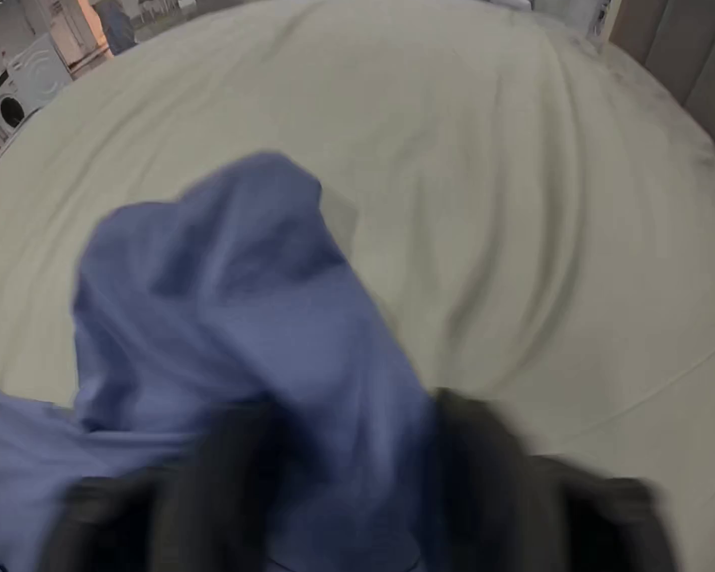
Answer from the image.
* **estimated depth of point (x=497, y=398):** 11 cm.
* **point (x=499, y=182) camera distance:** 15 cm.
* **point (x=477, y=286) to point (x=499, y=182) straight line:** 7 cm.
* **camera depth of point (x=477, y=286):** 13 cm.
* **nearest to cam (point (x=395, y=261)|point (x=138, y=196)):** Point (x=395, y=261).
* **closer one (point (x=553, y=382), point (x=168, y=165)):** Point (x=553, y=382).
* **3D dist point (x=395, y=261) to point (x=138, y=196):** 19 cm.
